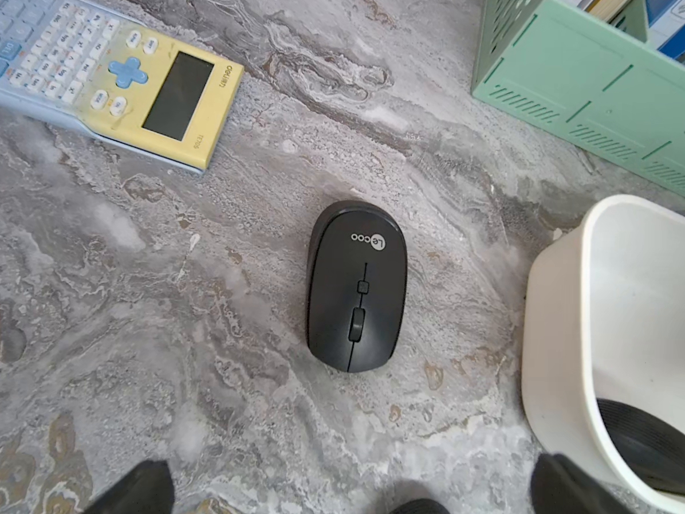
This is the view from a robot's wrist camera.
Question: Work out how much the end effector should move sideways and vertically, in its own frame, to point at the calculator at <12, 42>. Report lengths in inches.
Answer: left 7.4 inches / up 3.5 inches

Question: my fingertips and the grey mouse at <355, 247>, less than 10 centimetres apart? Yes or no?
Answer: no

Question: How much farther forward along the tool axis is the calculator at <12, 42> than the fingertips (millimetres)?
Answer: 177 millimetres

